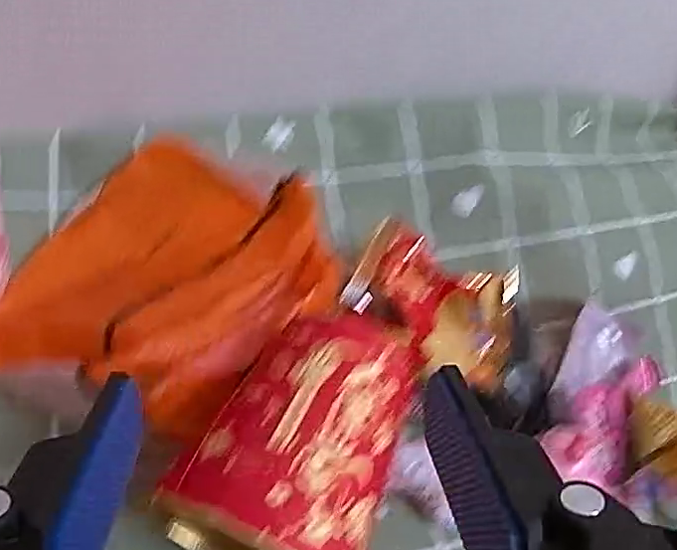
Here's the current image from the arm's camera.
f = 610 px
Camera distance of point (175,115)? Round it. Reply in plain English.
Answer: Looks like 31 centimetres.
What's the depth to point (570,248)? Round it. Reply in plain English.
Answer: Roughly 33 centimetres.
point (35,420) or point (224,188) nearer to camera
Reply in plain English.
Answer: It looks like point (35,420) is nearer.
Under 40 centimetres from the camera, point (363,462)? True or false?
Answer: True
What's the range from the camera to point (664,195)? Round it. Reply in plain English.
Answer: Somewhere near 36 centimetres.
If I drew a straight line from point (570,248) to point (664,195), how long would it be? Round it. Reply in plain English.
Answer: It comes to 10 centimetres.
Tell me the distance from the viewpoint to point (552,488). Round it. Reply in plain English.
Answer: It's 8 centimetres away.
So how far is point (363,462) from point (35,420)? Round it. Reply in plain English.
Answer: The distance is about 12 centimetres.
